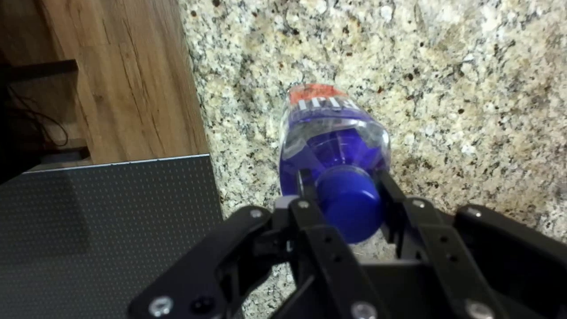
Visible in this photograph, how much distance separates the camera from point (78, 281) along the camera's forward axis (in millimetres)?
1503

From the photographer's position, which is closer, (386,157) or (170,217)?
(386,157)

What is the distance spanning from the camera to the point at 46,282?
151.4 centimetres

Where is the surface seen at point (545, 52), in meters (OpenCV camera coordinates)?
(0.226, -0.094, 0.282)

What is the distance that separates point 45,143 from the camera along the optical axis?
49.04 inches

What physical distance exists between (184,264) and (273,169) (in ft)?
0.786

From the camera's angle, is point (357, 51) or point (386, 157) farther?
point (357, 51)

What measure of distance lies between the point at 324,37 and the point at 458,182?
19.7cm

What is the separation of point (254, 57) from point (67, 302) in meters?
1.797

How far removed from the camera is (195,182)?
4.220ft

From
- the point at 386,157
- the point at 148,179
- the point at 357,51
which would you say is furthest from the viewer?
the point at 148,179

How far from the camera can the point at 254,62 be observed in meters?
0.293

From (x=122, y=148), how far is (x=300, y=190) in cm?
126.8

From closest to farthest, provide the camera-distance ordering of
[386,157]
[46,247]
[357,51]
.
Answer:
1. [386,157]
2. [357,51]
3. [46,247]

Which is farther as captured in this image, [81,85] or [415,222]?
[81,85]

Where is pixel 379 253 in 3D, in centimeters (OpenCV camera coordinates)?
(10.5, 10.4, 36.5)

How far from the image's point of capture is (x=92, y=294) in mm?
1529

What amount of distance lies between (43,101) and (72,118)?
0.114 m

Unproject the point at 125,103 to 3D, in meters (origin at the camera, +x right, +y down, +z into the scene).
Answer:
(-0.580, -0.208, 1.175)

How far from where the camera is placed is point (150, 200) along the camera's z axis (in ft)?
4.345

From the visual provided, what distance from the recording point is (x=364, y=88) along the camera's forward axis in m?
0.298

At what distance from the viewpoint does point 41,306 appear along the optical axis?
1.574m

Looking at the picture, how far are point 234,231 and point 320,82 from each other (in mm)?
217
